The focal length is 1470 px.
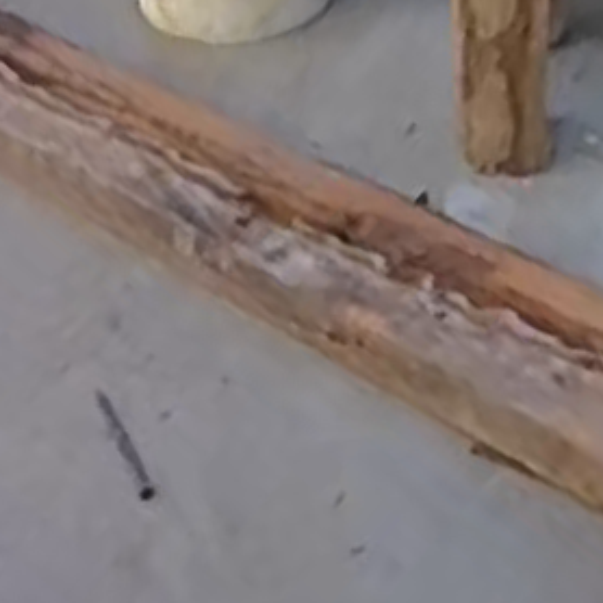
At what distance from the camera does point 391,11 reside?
1217 mm

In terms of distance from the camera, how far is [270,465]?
829mm

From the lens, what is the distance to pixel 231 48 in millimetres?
1220

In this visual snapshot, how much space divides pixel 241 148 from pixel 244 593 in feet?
1.208

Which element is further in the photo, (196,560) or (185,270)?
(185,270)

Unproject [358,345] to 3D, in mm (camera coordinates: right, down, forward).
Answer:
(34, 26, 861)

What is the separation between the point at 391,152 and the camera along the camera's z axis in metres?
1.071

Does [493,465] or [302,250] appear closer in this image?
[493,465]

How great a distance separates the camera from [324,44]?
3.926 ft

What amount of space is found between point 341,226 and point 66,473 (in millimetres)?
240

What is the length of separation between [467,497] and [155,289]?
27.6 centimetres

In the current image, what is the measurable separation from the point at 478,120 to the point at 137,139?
9.31 inches

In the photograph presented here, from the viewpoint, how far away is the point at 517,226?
3.227 feet

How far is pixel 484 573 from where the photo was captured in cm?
75.6

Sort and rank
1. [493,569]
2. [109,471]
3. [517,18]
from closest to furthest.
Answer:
[493,569], [109,471], [517,18]

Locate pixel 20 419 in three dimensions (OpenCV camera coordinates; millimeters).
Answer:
(-170, 72, 884)

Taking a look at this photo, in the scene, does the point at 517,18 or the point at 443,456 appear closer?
the point at 443,456

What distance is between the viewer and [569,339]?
0.827m

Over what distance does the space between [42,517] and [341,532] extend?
0.565 feet

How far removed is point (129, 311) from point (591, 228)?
0.312 metres

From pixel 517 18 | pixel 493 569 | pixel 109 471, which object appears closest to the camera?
pixel 493 569

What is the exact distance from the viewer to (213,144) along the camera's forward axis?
3.364 feet

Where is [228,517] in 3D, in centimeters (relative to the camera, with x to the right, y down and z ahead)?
(-4.0, 11.8, 80.2)
